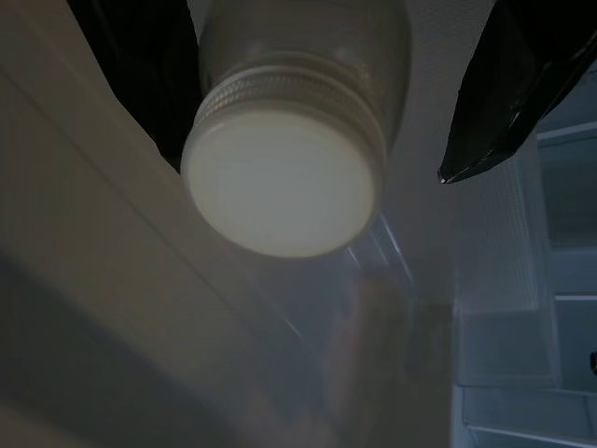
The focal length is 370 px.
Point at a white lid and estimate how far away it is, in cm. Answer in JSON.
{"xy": [281, 176], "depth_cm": 6.7}
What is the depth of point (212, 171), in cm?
6.8
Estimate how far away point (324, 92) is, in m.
0.064
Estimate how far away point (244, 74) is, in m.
0.067
